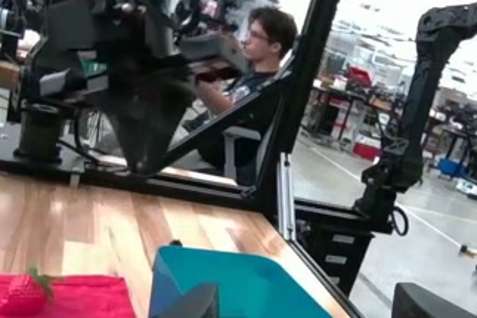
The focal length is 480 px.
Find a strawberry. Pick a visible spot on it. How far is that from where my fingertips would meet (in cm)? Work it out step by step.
Where the fingertips would meet: at (316, 308), depth ≈ 11.0 cm
Strawberry: at (27, 296), depth ≈ 38.8 cm
Forward = object depth - fingertip depth = 38.8 - 11.0 = 27.8 cm
Right of the fingertips ≈ -20.9 cm
Down from the fingertips ≈ 3.9 cm
Distance = √(forward² + right² + down²) = √(27.8² + (-20.9)² + 3.9²) = 35.0 cm
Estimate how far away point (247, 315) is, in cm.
49.0
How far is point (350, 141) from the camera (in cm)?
451.1
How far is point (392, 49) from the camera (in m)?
4.320
